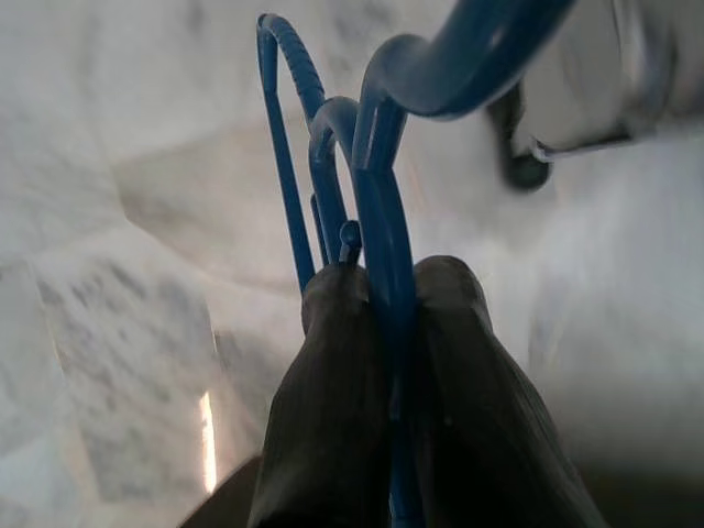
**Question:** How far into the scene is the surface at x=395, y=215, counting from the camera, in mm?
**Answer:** 78 millimeters.

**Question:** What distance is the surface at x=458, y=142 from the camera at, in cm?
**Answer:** It's about 54.9 centimeters away.

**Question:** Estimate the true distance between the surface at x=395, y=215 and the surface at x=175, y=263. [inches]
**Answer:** About 24.9 inches.

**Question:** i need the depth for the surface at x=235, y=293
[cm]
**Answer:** Roughly 64.4 centimeters from the viewpoint.

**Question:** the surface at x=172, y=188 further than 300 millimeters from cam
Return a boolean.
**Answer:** true

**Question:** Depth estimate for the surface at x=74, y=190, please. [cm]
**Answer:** Estimated at 64.1 centimeters.

